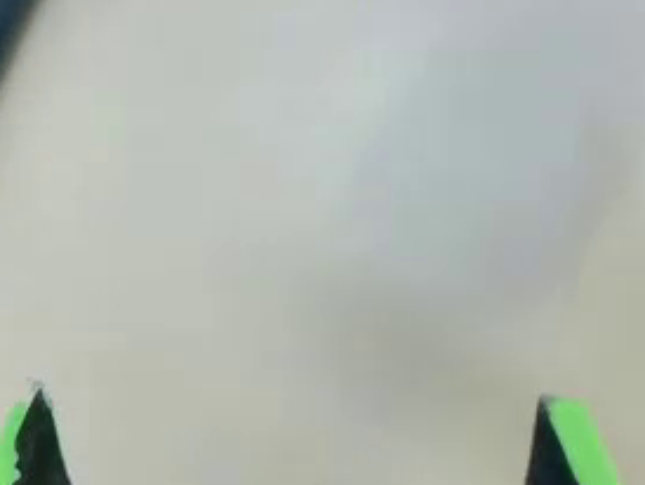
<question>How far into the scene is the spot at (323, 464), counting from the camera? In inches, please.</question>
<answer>roughly 13.7 in</answer>
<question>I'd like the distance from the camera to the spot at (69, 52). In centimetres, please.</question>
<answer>roughly 35.8 cm</answer>
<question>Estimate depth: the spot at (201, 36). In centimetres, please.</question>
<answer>roughly 34.1 cm</answer>
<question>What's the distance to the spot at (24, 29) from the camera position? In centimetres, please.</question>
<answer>roughly 36.3 cm</answer>
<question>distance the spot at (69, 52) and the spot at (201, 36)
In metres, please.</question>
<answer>roughly 0.064 m</answer>
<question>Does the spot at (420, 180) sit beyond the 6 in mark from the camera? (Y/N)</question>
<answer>Y</answer>
